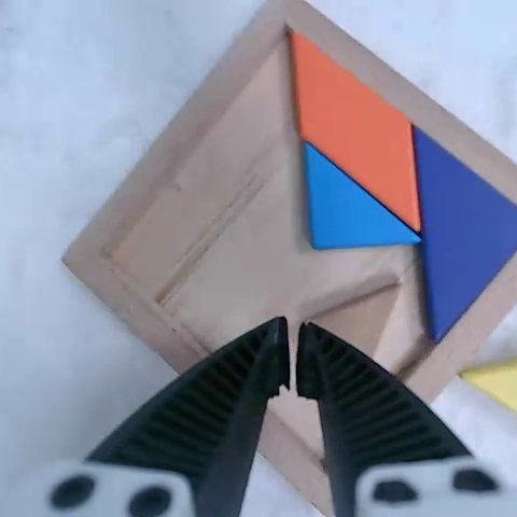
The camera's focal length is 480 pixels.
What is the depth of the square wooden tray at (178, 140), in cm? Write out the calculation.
Actual size ≈ 12.6 cm
Edge pixels: (169, 125), (469, 365)
Size in the image = √((469 − 169)² + (365 − 125)²) = 384 px
Distance from the camera = focal length × actual size ÷ size in the image = 480 × 12.6 ÷ 384 = 15.8 cm
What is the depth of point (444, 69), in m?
0.153
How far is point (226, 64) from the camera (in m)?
0.161
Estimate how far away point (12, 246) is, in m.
0.174
